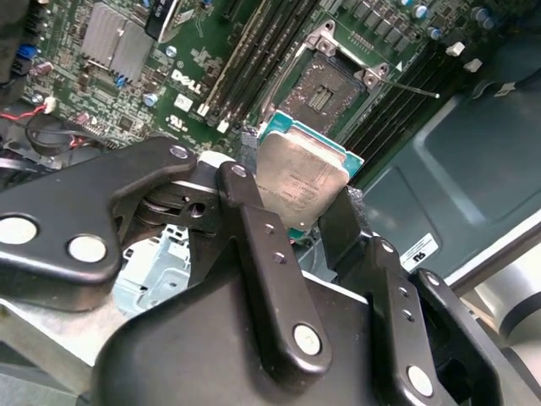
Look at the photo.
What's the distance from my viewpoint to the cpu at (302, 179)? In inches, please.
Its depth is about 5.7 inches.
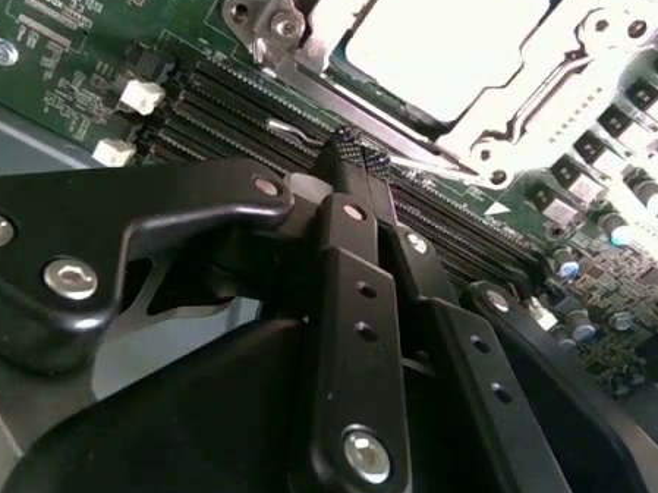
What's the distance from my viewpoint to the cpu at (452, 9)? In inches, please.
Its depth is about 5.8 inches.
